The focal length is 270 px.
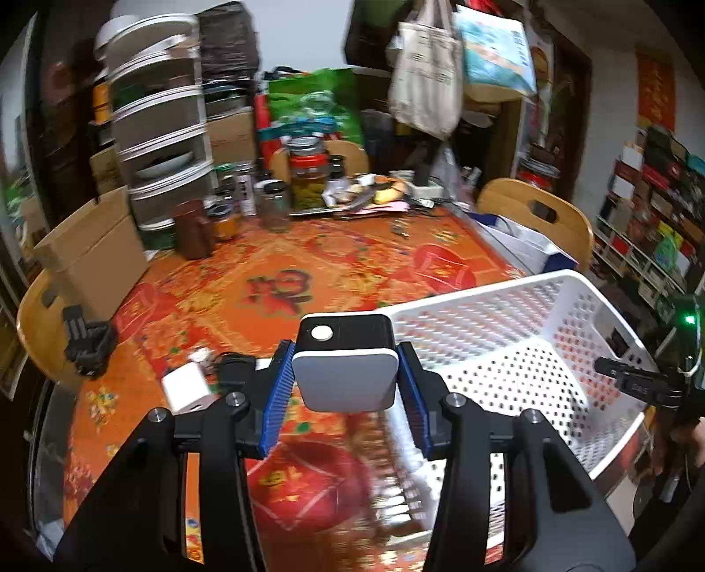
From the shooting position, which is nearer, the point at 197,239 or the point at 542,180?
the point at 197,239

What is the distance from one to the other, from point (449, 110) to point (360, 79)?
652 mm

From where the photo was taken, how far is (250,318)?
400mm

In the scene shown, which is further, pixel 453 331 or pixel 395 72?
pixel 395 72

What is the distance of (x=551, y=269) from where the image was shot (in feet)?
1.83

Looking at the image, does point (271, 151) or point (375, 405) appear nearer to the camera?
point (375, 405)

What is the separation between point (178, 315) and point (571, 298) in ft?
2.01

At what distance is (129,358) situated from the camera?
320mm

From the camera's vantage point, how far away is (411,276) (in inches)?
18.69

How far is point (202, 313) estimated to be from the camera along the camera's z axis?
408 millimetres

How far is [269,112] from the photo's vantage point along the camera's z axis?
1.00 metres

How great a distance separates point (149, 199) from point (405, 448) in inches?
27.08

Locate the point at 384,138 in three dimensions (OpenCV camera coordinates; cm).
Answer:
(17.9, -63.5, 112.4)

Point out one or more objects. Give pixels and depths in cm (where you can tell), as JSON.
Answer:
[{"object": "black folded holder", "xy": [86, 341]}, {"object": "white perforated basket", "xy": [520, 348], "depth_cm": 31.7}, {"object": "red floral cloth", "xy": [273, 281], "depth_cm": 47.1}, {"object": "white charger block", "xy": [185, 387], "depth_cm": 26.0}, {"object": "cardboard box", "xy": [88, 254]}]

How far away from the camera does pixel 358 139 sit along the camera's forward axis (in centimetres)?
107.5

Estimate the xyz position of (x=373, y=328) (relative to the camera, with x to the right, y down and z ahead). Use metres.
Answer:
(0.012, 0.021, 0.111)

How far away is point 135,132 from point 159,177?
13.5 centimetres

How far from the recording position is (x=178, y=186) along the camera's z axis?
512mm
